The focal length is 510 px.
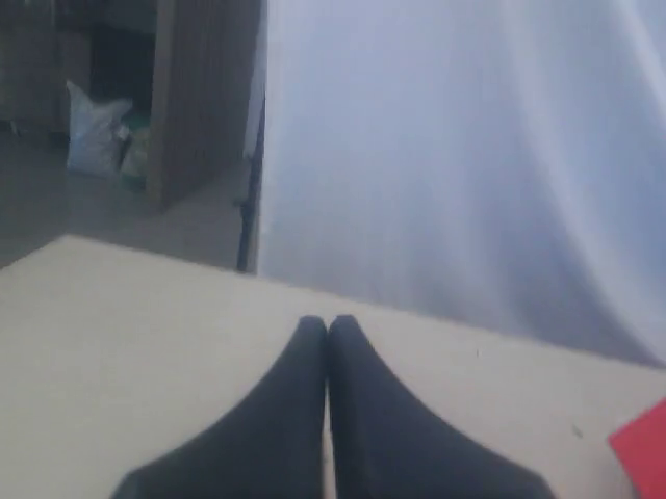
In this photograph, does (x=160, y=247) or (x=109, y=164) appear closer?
(x=160, y=247)

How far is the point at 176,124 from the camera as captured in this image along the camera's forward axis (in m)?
2.62

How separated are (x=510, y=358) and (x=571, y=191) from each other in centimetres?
50.8

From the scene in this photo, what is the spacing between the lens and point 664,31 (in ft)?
3.10

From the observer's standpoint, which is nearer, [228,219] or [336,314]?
[336,314]

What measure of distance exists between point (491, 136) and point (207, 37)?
2.07 m

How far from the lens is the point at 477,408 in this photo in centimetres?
54.1

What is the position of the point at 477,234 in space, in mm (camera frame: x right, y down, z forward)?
(302, 16, 1060)

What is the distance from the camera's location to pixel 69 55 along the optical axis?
3.16 metres

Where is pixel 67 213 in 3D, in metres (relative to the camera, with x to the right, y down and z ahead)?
(-1.303, -0.064, 2.552)

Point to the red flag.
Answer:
(644,448)

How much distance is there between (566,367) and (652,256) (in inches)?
20.90

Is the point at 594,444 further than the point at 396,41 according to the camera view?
No

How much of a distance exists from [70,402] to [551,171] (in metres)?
0.91

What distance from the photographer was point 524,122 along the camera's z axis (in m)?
0.99

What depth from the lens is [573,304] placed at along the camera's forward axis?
1.08 meters

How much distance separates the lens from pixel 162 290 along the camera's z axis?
0.63 m

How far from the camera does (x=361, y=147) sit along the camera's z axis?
100.1 centimetres
